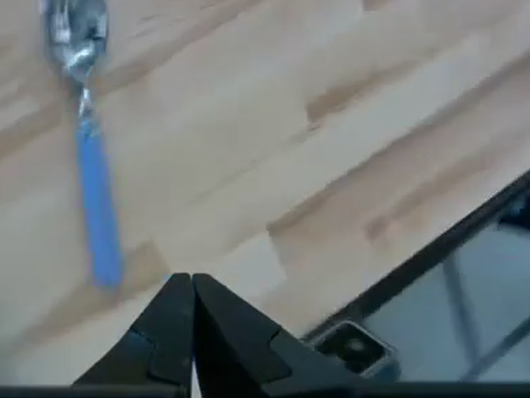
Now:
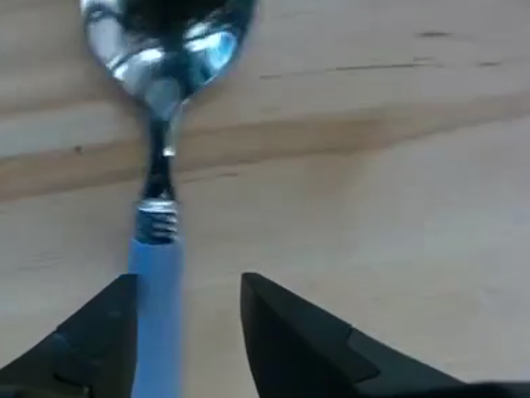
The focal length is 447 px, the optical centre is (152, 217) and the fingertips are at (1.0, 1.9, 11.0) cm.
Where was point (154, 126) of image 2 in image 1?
[77, 86]
